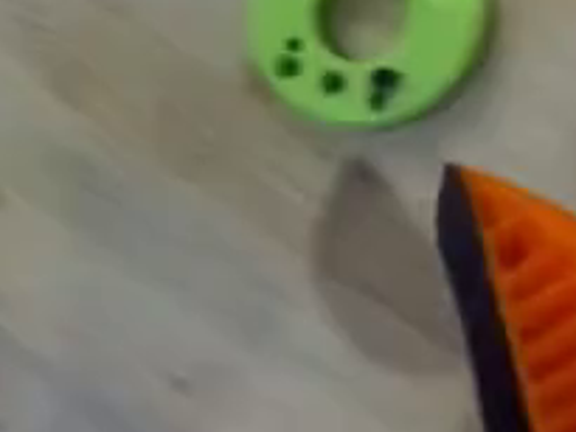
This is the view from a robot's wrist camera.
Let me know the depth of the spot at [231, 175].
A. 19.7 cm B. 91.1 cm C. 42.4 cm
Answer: C.
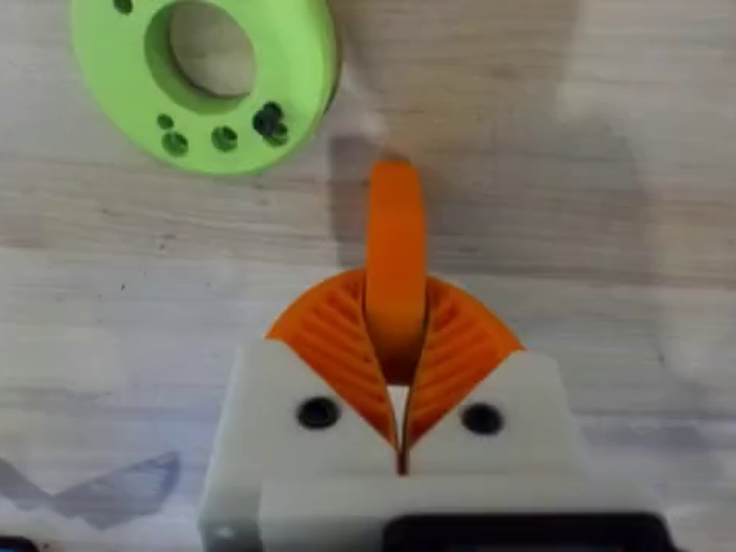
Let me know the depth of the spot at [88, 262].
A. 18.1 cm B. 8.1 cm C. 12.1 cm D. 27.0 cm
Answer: D.
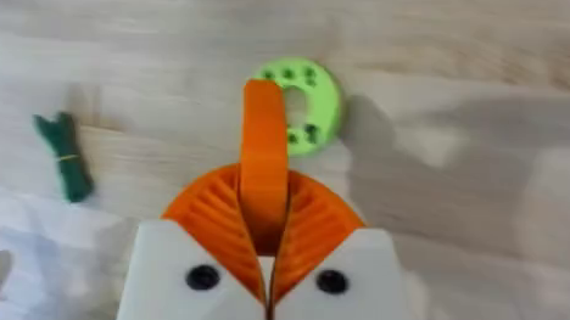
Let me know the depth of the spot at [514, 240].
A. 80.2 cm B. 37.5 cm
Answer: B.
